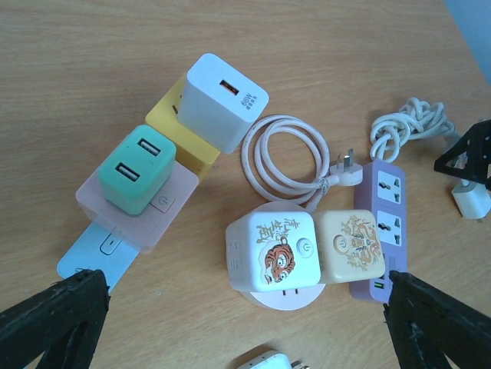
If the gripper's fingertips can go 200mm, is the pink block at <142, 231> close enough to reach in a straight line? True or false?
Answer:
true
The green adapter at <132, 174> and the yellow block at <195, 154>: which one is farther from the gripper's fingertips?
Answer:
the yellow block
Taking the white adapter at <222, 103> as the reference point, is the green adapter at <132, 174> to the right or to the left in the picture?
Answer:
left
Vertically in the frame, which direction is the white adapter at <222, 103> from the green adapter at <132, 174>: down or up?
Answer:
up
